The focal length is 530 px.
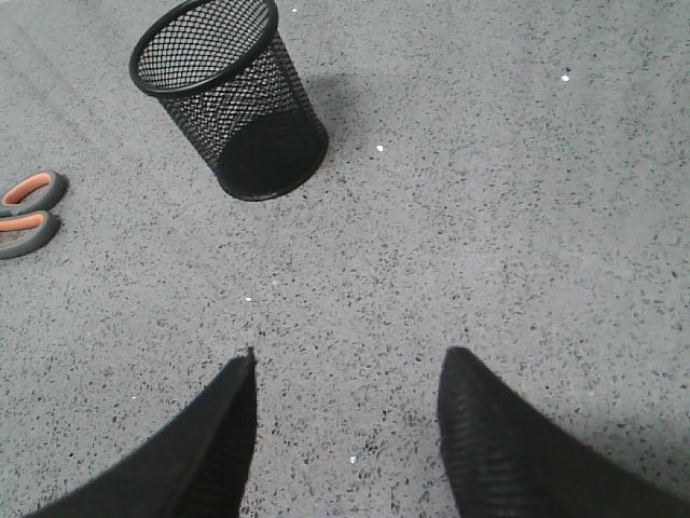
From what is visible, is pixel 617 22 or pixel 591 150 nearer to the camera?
pixel 591 150

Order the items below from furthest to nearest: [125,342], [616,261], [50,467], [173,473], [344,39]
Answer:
[344,39], [125,342], [50,467], [616,261], [173,473]

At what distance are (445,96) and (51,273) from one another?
0.294 m

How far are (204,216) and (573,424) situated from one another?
0.823 ft

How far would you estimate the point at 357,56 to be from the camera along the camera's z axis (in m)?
0.403

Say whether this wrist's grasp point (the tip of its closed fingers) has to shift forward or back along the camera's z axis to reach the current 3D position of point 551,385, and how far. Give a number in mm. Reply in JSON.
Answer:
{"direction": "forward", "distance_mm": 114}

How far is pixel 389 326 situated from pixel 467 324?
3.9cm

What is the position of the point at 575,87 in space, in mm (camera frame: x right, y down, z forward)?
(136, -96, 321)

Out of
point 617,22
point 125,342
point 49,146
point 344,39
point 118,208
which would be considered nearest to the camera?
point 125,342

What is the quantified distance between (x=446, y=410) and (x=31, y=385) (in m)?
0.299

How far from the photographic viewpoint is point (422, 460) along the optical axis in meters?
0.230

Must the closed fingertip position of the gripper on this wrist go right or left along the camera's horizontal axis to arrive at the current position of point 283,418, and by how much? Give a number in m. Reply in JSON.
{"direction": "left", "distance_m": 0.033}

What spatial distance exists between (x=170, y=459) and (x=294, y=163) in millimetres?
277

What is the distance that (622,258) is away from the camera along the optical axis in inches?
9.97

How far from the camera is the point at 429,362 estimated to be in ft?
0.829

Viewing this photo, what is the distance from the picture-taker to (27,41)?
59.2 centimetres

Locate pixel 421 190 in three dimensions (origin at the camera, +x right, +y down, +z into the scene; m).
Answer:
(0.043, -0.034, 0.312)

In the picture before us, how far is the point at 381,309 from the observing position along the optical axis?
276mm

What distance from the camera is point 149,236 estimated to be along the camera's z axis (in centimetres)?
35.9

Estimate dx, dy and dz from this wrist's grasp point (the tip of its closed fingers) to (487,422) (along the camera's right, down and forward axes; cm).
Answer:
(2.1, -0.4, -3.4)

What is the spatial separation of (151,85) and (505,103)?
0.682 ft

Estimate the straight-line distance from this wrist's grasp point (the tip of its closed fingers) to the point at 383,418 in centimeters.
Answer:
13.6

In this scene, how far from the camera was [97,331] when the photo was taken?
325mm

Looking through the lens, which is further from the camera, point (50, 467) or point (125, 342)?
point (125, 342)

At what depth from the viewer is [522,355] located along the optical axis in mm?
242

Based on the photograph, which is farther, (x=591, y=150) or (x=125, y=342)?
(x=125, y=342)

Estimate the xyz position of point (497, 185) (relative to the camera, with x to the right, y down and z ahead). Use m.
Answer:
(0.084, -0.035, 0.298)
